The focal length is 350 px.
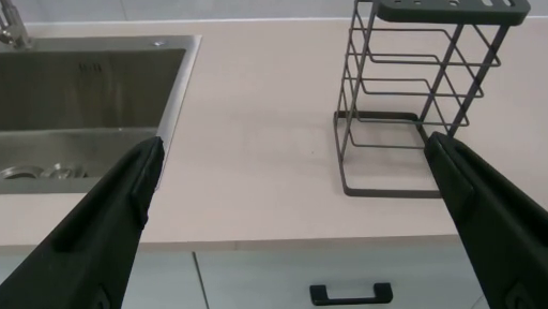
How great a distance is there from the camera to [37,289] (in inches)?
2.68

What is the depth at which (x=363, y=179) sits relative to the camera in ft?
1.289

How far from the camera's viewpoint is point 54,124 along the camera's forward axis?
69.8 cm

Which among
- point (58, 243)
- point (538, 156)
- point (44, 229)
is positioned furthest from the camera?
point (538, 156)

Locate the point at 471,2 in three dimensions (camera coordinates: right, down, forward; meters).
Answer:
(0.148, -0.114, 0.267)

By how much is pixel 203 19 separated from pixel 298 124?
0.417 metres

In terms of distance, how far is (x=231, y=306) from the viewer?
437 millimetres

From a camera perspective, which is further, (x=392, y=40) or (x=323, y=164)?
(x=392, y=40)

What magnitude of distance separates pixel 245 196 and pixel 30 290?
305 mm

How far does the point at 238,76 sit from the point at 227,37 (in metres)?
0.161

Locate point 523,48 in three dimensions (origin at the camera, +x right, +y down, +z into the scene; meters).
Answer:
(0.476, -0.201, 0.676)

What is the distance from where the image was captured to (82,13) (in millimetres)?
730

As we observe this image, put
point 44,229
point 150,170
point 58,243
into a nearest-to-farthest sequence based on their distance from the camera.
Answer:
point 58,243, point 150,170, point 44,229

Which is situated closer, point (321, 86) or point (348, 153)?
point (348, 153)

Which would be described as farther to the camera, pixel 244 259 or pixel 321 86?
pixel 321 86

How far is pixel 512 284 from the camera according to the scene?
8.5cm

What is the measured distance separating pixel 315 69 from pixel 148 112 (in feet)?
1.102

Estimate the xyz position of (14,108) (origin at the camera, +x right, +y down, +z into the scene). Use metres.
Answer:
(-0.506, -0.088, 0.678)

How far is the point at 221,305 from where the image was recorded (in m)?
0.436

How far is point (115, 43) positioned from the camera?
2.149ft

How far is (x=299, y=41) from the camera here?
678 millimetres

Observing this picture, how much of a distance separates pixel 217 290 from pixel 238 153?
162 mm

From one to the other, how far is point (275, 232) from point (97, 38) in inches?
22.24
